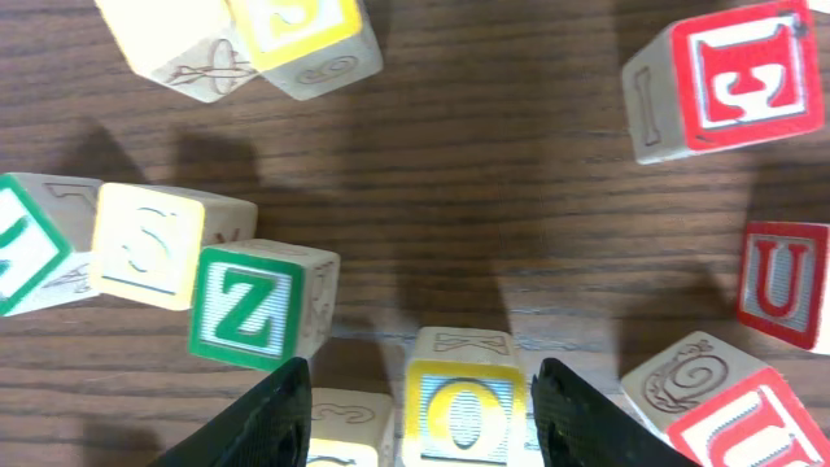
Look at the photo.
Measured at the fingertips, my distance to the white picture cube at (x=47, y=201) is 11.4cm.
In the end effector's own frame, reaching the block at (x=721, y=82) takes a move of 7.0cm right, 6.1cm up and 3.0cm forward.
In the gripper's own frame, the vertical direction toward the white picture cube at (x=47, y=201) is up.
